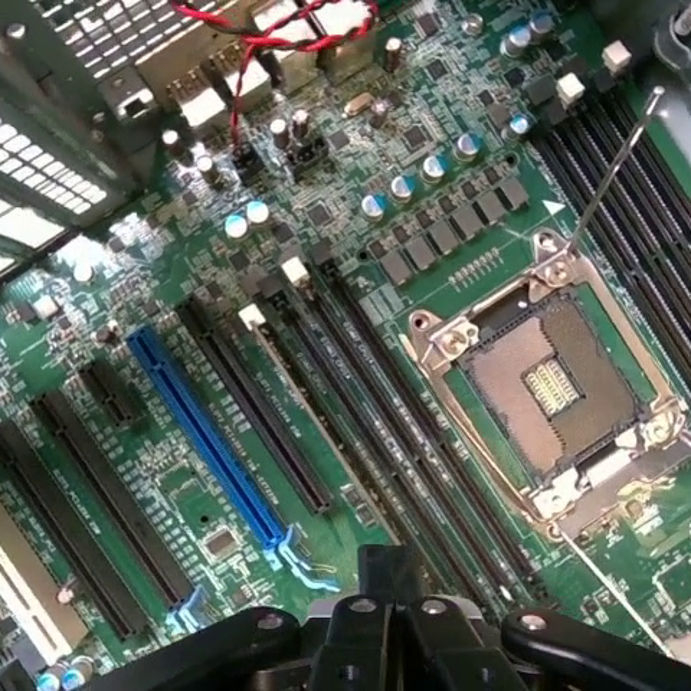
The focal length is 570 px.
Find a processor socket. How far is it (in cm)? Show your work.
Position in the image: (547, 389)
Endpoints: (468, 444), (640, 334)
Span in pixels = sqrt((640 - 468)^2 + (444 - 334)^2) = 204 px
True span: about 7.8 cm
Distance = focal length * true span / span in pixels = 570 * 7.8 / 204 = 21.8 cm
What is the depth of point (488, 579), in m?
0.21
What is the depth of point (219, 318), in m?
0.21
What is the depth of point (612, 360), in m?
0.21
